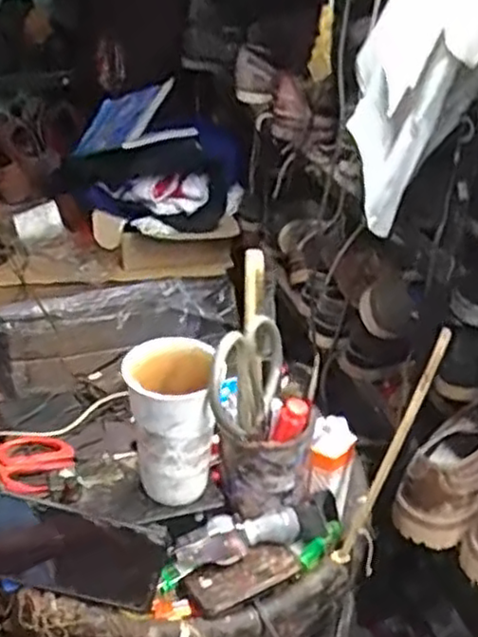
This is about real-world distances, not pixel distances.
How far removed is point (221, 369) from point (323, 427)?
0.145 metres

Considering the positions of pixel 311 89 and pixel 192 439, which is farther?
pixel 311 89

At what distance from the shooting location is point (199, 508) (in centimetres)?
62.5

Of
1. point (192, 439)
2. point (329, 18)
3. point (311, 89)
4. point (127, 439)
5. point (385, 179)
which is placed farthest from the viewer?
point (311, 89)

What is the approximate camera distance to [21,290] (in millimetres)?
1280

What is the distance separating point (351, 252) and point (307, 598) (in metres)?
0.551

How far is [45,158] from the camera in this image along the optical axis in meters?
1.463

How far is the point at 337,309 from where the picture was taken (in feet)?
3.270

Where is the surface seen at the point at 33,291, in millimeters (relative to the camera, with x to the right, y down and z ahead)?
(-378, -41, 1280)

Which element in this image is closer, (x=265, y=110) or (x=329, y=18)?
(x=329, y=18)

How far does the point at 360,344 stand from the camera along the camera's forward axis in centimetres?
94.6

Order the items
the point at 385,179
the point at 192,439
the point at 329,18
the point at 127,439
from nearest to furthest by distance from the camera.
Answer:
1. the point at 192,439
2. the point at 385,179
3. the point at 127,439
4. the point at 329,18

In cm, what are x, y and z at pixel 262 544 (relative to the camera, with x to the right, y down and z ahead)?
(2.2, 20.7, 60.3)

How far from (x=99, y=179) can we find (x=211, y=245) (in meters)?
0.240

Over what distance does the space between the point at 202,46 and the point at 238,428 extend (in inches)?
39.16

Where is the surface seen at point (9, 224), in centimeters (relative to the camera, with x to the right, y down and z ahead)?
(-47.2, -18.0, 145.3)

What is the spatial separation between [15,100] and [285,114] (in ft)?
2.970

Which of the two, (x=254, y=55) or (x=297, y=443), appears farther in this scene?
(x=254, y=55)

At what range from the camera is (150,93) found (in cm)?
131.5

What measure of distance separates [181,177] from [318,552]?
2.648 ft

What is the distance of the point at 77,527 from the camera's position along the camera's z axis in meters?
0.823

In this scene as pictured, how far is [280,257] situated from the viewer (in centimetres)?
120.3

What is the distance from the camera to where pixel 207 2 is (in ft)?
4.862
